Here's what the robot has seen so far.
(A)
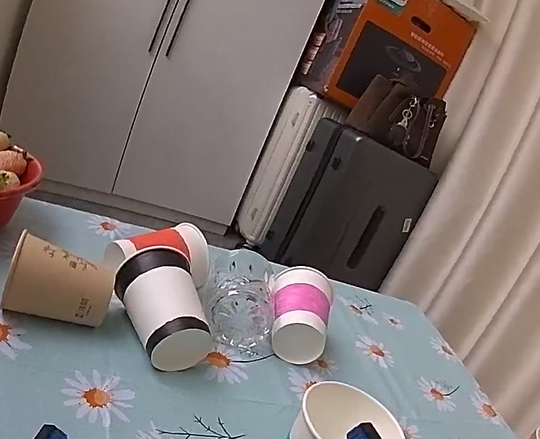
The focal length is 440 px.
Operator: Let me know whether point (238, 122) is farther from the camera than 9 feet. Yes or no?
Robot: No
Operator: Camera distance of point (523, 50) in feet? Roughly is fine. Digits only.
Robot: 4
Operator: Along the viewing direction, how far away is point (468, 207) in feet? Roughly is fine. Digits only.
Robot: 4
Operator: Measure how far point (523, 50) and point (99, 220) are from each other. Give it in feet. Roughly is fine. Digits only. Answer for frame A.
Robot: 4
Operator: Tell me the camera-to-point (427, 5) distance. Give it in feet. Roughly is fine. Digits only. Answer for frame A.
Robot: 5
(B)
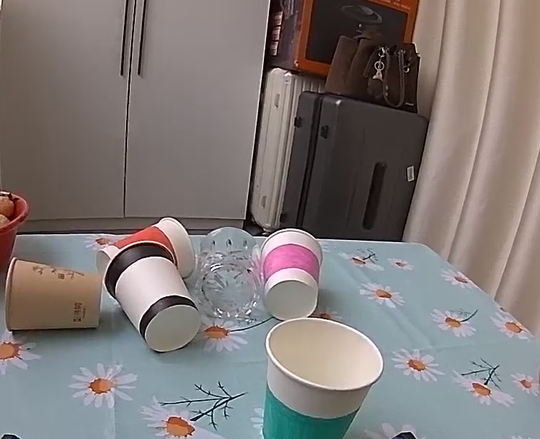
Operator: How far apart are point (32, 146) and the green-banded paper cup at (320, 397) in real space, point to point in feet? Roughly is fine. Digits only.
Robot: 5
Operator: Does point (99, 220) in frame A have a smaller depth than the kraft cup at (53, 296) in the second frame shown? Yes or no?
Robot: No
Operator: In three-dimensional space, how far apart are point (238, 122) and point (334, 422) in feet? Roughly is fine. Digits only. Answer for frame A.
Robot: 5
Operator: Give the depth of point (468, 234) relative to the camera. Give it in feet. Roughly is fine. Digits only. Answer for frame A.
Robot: 4
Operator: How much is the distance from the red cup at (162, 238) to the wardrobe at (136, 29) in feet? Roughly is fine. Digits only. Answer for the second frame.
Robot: 4
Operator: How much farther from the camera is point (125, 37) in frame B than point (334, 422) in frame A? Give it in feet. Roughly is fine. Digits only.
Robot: 4
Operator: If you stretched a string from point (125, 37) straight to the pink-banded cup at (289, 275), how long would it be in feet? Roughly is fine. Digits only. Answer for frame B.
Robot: 5
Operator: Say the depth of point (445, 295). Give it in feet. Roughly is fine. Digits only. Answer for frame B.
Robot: 2
